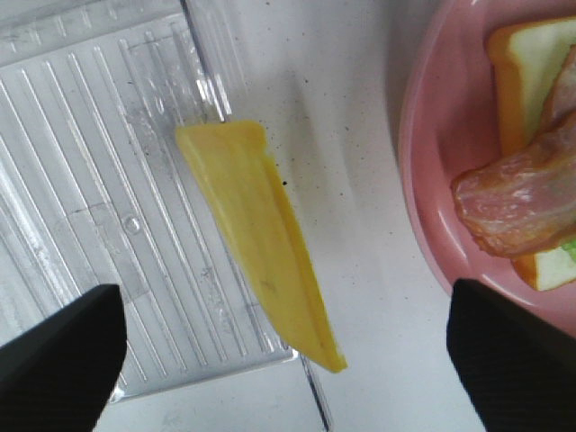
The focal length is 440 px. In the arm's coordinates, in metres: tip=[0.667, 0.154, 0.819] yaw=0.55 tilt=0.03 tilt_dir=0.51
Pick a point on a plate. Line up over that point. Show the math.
Plate: pixel (432, 226)
Spot straight below the gripper: (283, 273)
Gap right in the image ~ 0.066 m
Gap up in the image ~ -0.005 m, ignoring height (the point only appears above the landing spot because of the viewpoint)
Image right, in the arm's axes = (cos(yaw), sin(yaw)) = (cos(0.55), sin(0.55)) = (0.853, 0.523)
Image up, in the arm's axes = (-sin(yaw), cos(yaw)) = (-0.523, 0.853)
Move = gap right * image right + gap up * image up = 0.066 * (0.853, 0.523) + (-0.005) * (-0.523, 0.853) = (0.059, 0.030) m
Goal = tip + move = (0.667, 0.154) + (0.059, 0.030) = (0.726, 0.184) m
Distance to move = sqrt(0.059**2 + 0.030**2) = 0.066 m
Lined up already (within 0.02 m)? 0.066 >= 0.02, so no
